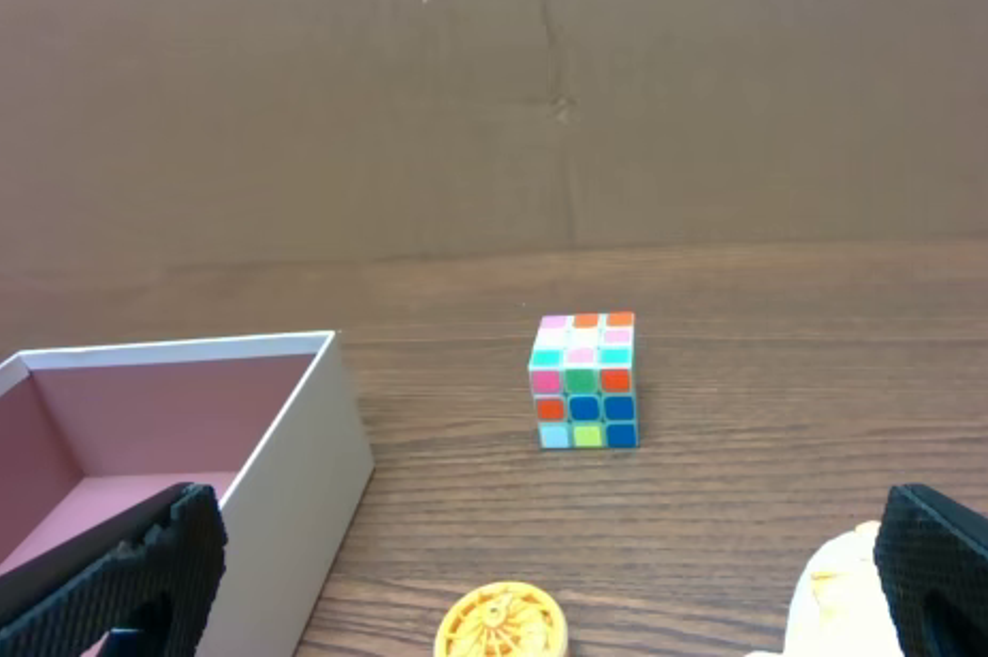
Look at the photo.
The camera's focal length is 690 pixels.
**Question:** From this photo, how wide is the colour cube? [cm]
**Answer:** 5.6cm

